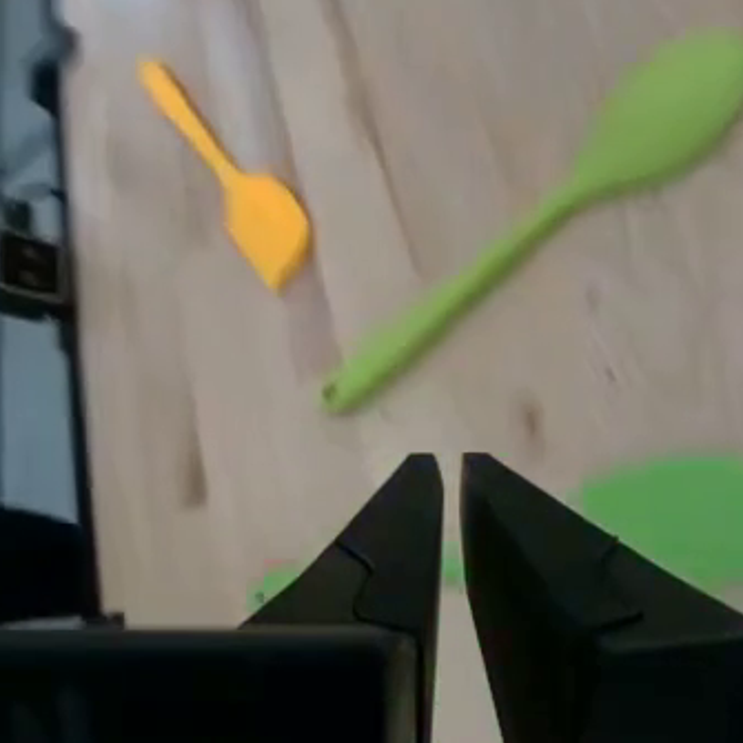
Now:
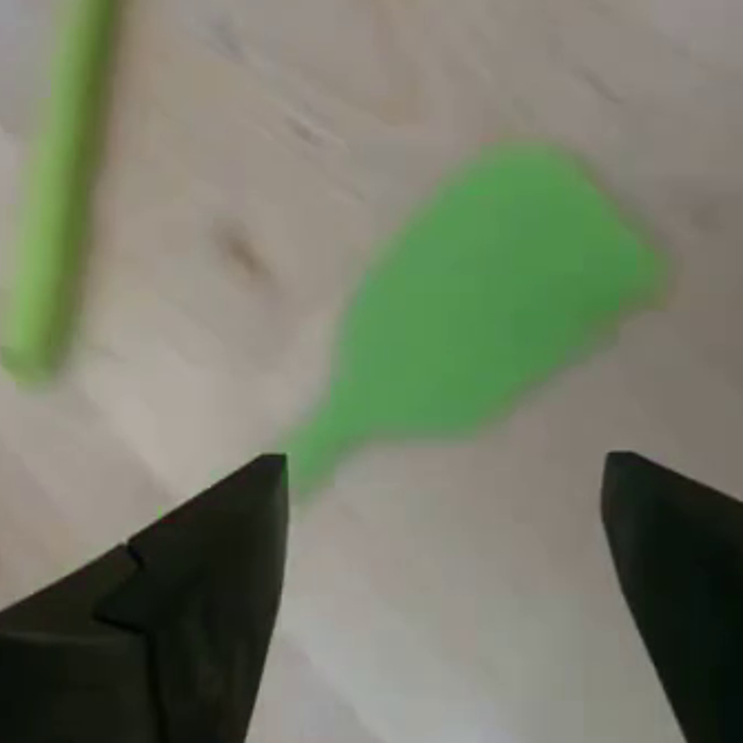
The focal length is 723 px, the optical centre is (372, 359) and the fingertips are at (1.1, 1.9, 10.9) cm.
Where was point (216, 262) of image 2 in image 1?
[507, 413]
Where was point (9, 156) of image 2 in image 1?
[404, 279]
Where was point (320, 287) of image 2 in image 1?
[570, 467]
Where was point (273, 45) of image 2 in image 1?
[620, 318]
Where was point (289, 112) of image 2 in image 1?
[608, 360]
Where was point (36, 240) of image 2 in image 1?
[400, 338]
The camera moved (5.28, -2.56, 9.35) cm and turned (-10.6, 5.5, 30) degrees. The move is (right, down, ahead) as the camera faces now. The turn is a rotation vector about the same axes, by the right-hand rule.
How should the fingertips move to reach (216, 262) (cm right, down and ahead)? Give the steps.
Match in image 1: (507, 413)
Lens distortion: small
Without the rotation = (507, 413) rotated by (10.6, -5.5, -30) degrees = (415, 228)
Parallax in x = 415 − 216 = 199 px
Pixels from centre = 415 − 372 = 43 px
Depth = (focal length × move right − pixels from centre × move ahead) / parallax = (723 × 5.28 − 43 × 9.35) / 199 = (3817.44 − 402.05) / 199 = 3415.39 / 199 = 17.2 cm
Right of the camera = (x − centre x) × depth / focal length = (216 − 372) × 17.2 / 723 = -3.7 cm
Down from the camera = (y − centre y) × depth / focal length = (262 − 359) × 17.2 / 723 = -2.3 cm
From the fingertips = (right, down, depth) − fingertips = (-3.7, -2.3, 17.2) − (1.1, 1.9, 10.9) = (-4.8, -4.2, 6.3) cm
Between the fingers? no
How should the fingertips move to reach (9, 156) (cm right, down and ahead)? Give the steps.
Match in image 1: (404, 279)
Lens distortion: small
Without the rotation = (404, 279) rotated by (10.6, -5.5, -30) degrees = (256, 157)
Parallax in x = 256 − 9 = 247 px
Pixels from centre = 256 − 372 = -116 px
Depth = (focal length × move right − pixels from centre × move ahead) / parallax = (723 × 5.28 − (-116) × 9.35) / 247 = (3817.44 − (-1084.6)) / 247 = 4902.04 / 247 = 19.8 cm
Right of the camera = (x − centre x) × depth / focal length = (9 − 372) × 19.8 / 723 = -9.9 cm
Down from the camera = (y − centre y) × depth / focal length = (156 − 359) × 19.8 / 723 = -5.6 cm
From the fingertips = (right, down, depth) − fingertips = (-9.9, -5.6, 19.8) − (1.1, 1.9, 10.9) = (-11.0, -7.5, 8.9) cm
Between the fingers? no
